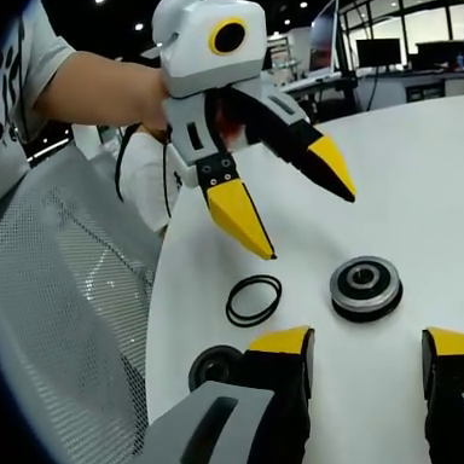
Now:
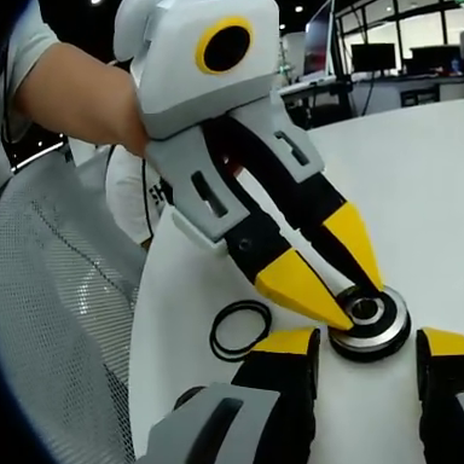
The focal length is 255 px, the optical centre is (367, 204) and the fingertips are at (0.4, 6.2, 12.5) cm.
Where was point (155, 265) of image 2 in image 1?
[172, 239]
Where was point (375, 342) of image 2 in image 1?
[371, 303]
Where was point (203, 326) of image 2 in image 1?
[219, 299]
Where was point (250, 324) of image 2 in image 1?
[263, 295]
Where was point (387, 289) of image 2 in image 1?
[383, 261]
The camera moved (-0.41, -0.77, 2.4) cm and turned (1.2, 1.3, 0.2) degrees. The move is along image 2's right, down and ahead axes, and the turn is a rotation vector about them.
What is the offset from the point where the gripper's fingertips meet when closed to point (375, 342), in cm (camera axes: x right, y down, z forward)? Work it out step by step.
Match in image 1: (371, 303)
Lens distortion: too large to triangulate
Estimated depth ~ 10.5 cm
Right of the camera ~ 0.4 cm
Down from the camera ~ 6.3 cm
Offset = (right, down, depth) - fingertips = (0.4, 6.3, 10.5) - (0.4, 6.2, 12.5) = (0.0, 0.1, -2.0) cm
Between the fingers? yes
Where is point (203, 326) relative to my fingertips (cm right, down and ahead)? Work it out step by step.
Match in image 1: (219, 299)
Lens distortion: too large to triangulate
Estimated depth ~ 13.2 cm
Right of the camera ~ -11.1 cm
Down from the camera ~ 8.3 cm
Offset = (right, down, depth) - fingertips = (-11.1, 8.3, 13.2) - (0.4, 6.2, 12.5) = (-11.5, 2.1, 0.7) cm
Between the fingers? no
